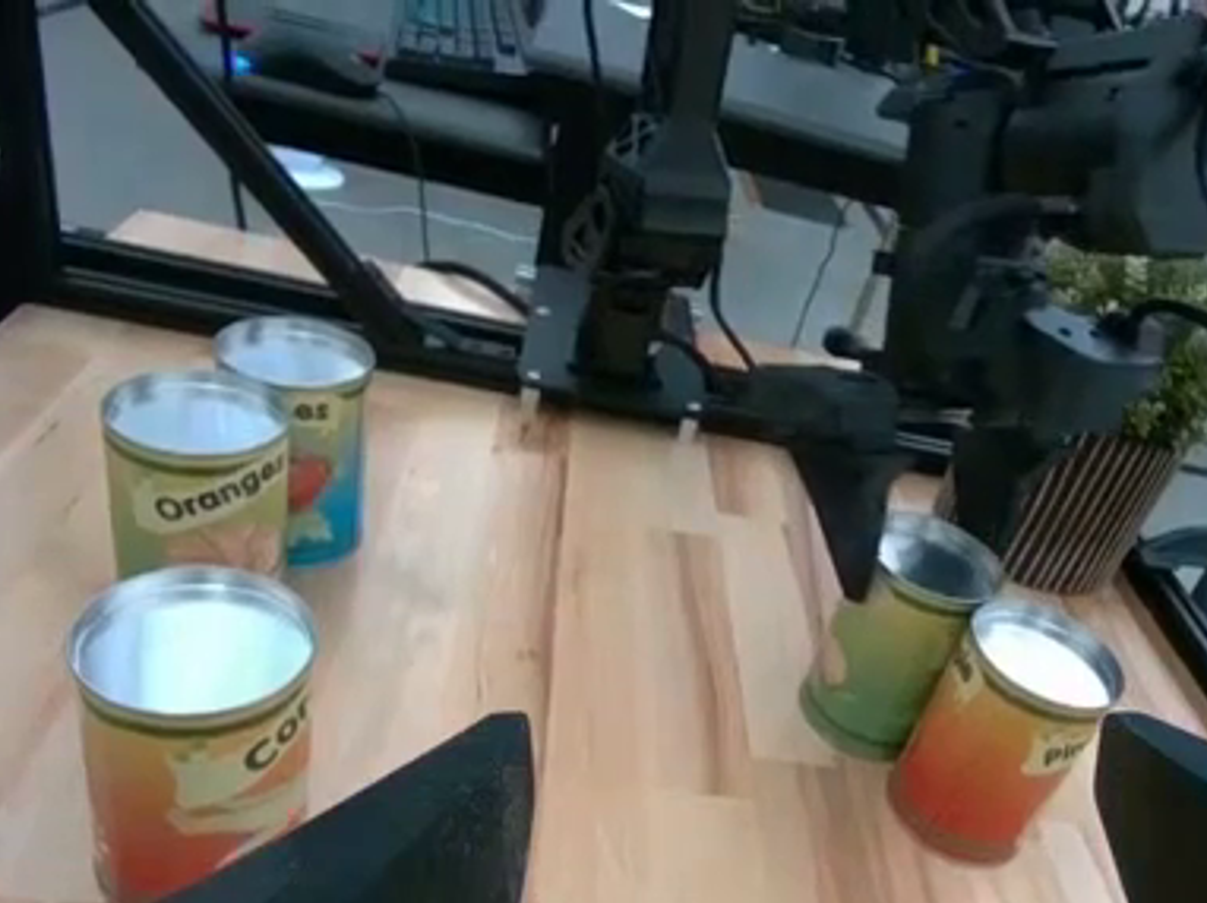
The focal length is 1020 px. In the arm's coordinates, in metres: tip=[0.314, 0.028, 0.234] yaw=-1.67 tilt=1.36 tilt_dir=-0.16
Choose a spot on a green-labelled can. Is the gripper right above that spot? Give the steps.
Green-labelled can: pixel (883, 651)
Where the gripper would land: below the image
Gap right in the image: about 0.104 m
Gap up in the image: about 0.280 m
Image right, in the arm's axes = (cos(yaw), sin(yaw)) = (cos(-1.67), sin(-1.67)) = (-0.099, -0.995)
Image up, in the arm's axes = (-sin(yaw), cos(yaw)) = (0.995, -0.099)
Move = gap right * image right + gap up * image up = 0.104 * (-0.099, -0.995) + 0.280 * (0.995, -0.099) = (0.268, -0.131) m
New position = tip + move = (0.314, 0.028) + (0.268, -0.131) = (0.582, -0.103) m
Distance to move = sqrt(0.268^2 + (-0.131)^2) = 0.298 m
Lined up (within 0.02 m)? 0.298 >= 0.02, so no
